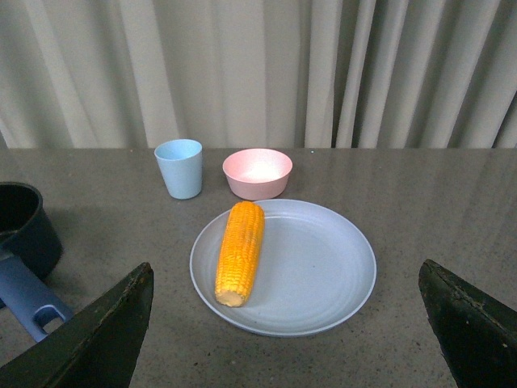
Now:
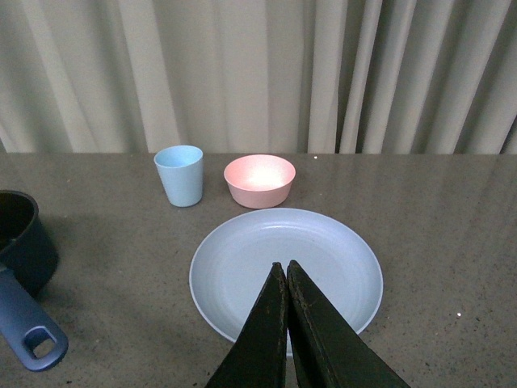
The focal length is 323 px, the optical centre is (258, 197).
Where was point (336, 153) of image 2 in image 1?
[332, 147]
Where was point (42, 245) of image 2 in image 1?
[46, 234]
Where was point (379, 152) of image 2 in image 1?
[374, 146]
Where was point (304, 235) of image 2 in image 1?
[300, 225]
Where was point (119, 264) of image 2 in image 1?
[121, 253]
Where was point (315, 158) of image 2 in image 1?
[312, 152]
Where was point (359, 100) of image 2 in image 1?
[355, 96]
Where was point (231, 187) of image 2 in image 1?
[230, 179]
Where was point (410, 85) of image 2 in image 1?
[404, 81]
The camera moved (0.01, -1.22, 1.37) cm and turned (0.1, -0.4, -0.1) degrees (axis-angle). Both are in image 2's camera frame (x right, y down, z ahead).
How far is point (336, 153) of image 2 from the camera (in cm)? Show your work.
Match in image 1: (332, 147)
Lens distortion: small
With the camera's turn undone = (332, 147) rotated by (-0.1, 0.4, 0.1) degrees = (334, 148)
Disparity in y = 148 − 153 = -5 px, too small to triangulate
Depth by eye ≈ 70.9 cm
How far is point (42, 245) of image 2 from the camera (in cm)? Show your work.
Match in image 1: (46, 234)
Lens distortion: small
With the camera's turn undone = (46, 234) rotated by (-0.1, 0.4, 0.1) degrees = (49, 234)
Disparity in y = 234 − 245 = -11 px
Pixels from centre = 234 − 197 = 37 px
Depth = (focal length × move down − pixels from centre × move ahead) ÷ disparity = (323 × (-1.22) − 37 × 1.37) ÷ (-11) = (-394.06 − 50.69) ÷ (-11) = -444.75 ÷ (-11) = 40.4 cm
